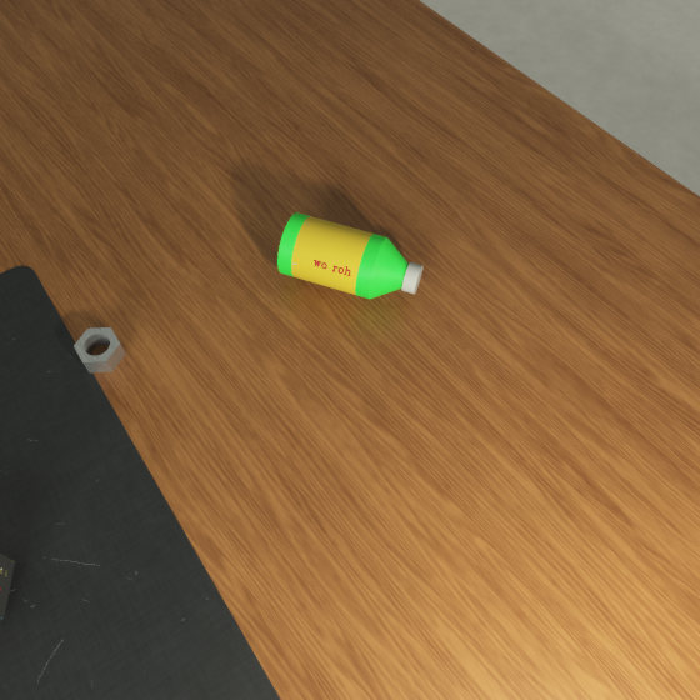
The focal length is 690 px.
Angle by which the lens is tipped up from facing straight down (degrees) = 31
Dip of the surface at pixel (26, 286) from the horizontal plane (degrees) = 0
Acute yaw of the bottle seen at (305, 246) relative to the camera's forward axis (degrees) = 71
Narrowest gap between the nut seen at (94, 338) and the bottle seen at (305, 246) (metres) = 0.171
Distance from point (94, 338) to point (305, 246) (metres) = 0.224
